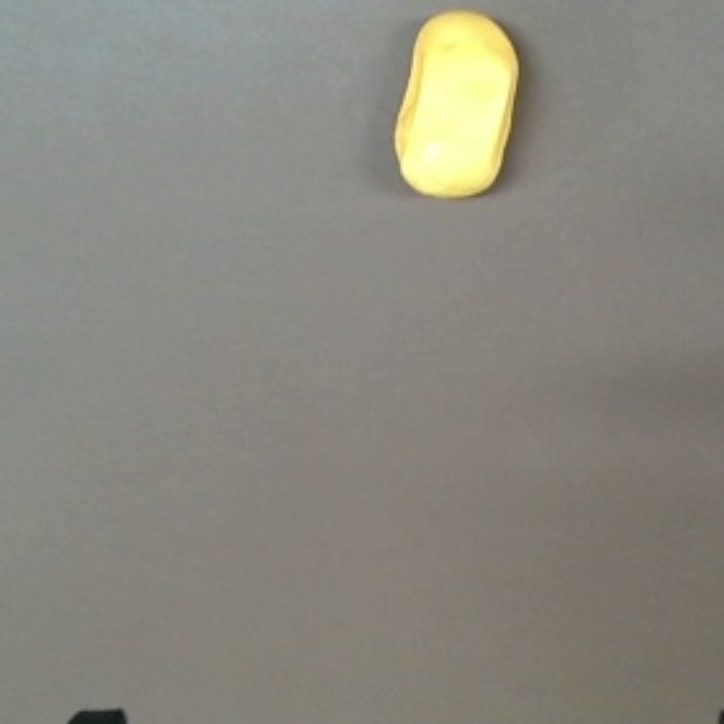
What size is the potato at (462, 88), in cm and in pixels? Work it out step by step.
Actual size ≈ 9.3 cm
Endpoints: (438, 196), (480, 13)
Size in the image = √((480 − 438)² + (196 − 13)²) = 188 px
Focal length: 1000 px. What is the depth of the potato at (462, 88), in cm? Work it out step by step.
Distance = focal length × actual size ÷ size in the image = 1000 × 9.3 ÷ 188 = 49.5 cm
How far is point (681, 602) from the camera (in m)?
0.634
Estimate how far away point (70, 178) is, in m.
0.566
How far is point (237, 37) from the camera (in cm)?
53.8
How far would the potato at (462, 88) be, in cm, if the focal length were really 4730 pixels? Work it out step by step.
Distance = focal length × actual size ÷ size in the image = 4730 × 9.3 ÷ 188 = 234.0 cm
